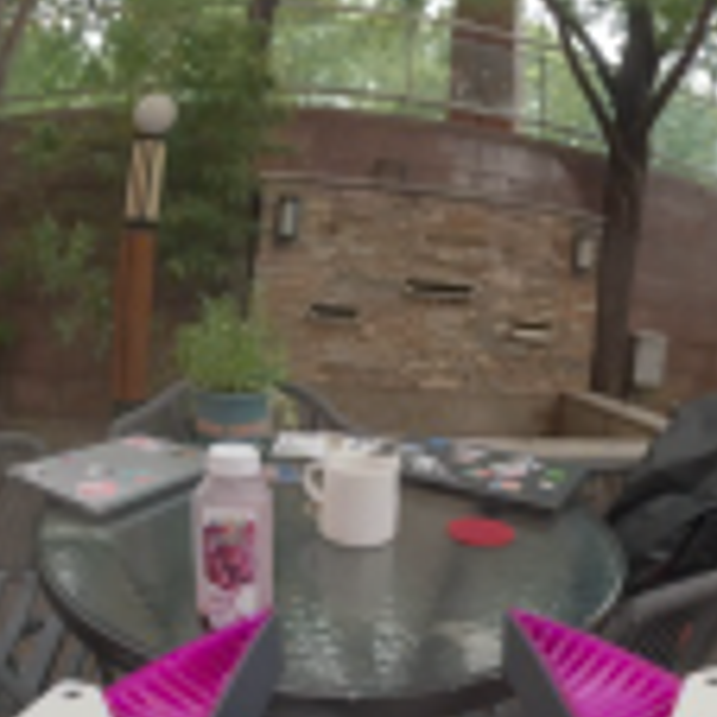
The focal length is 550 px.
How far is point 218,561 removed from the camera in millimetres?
405

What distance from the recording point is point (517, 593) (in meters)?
0.527

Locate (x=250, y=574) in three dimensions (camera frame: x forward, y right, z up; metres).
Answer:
(0.412, -0.088, -0.169)

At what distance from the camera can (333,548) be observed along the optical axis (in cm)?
62.0

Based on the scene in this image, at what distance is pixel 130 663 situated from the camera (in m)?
0.374

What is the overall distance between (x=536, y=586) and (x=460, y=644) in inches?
5.89

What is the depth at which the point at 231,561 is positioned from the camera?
0.405 m

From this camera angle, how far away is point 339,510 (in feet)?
2.087

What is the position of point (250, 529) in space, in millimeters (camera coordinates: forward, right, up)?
(411, -85, -131)

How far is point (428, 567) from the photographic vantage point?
0.587 m

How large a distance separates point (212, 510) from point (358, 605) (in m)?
0.188

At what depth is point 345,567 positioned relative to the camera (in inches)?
22.56

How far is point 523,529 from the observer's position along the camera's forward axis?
0.701 metres

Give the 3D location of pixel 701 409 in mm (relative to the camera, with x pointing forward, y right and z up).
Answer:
(851, 608, -82)

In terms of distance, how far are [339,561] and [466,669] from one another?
22.3 centimetres
